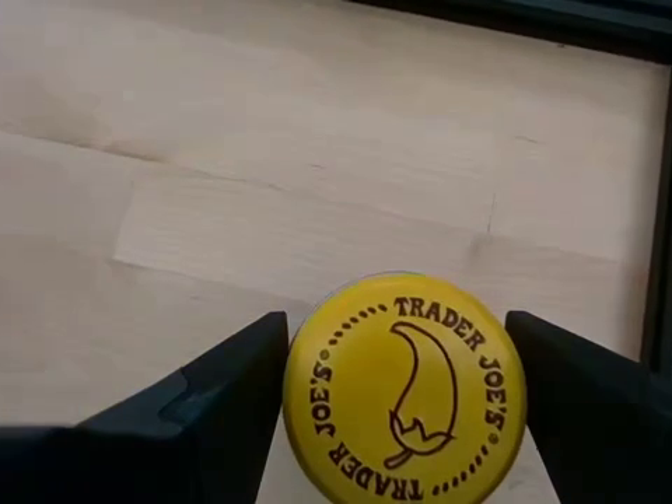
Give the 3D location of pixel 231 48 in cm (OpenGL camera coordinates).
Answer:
(-5.0, 9.9, -22.1)

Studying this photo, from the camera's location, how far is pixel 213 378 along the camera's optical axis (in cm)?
7.0

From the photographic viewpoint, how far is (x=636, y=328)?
19.4cm

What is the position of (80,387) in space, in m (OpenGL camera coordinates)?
(-0.109, -0.058, -0.197)

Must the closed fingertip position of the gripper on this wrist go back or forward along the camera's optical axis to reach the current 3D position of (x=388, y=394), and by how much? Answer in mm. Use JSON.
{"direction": "back", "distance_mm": 28}

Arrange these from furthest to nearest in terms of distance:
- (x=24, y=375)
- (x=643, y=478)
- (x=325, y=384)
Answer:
1. (x=24, y=375)
2. (x=325, y=384)
3. (x=643, y=478)

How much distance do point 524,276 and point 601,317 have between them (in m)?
0.038

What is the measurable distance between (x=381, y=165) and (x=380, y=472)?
0.505 ft

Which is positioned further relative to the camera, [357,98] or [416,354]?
[357,98]

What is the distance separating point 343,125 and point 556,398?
0.162 meters

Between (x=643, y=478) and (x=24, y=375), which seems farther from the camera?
(x=24, y=375)

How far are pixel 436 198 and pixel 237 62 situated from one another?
11.6 cm

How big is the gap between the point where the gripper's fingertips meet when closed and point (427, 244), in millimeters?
101

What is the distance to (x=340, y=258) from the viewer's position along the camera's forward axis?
20.4 centimetres

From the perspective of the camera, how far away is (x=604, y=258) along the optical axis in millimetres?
199

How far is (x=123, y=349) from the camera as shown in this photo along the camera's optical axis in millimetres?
199

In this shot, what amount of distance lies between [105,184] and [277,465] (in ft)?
0.482

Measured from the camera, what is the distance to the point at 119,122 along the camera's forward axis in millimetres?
216

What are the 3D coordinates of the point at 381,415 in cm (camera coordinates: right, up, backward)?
(0.8, -2.9, -8.0)

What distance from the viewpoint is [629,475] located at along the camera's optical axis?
0.210 ft

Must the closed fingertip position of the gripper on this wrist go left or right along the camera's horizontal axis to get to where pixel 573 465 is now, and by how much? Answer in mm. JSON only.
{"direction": "right", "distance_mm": 26}

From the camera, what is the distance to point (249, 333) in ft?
0.297

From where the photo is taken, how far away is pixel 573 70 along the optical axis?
0.213m

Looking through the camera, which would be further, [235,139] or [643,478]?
[235,139]

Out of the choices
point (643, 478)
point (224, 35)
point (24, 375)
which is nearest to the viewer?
point (643, 478)

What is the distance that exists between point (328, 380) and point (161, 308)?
142 millimetres

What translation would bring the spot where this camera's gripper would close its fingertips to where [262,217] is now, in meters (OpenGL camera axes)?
(-0.049, 0.034, -0.100)
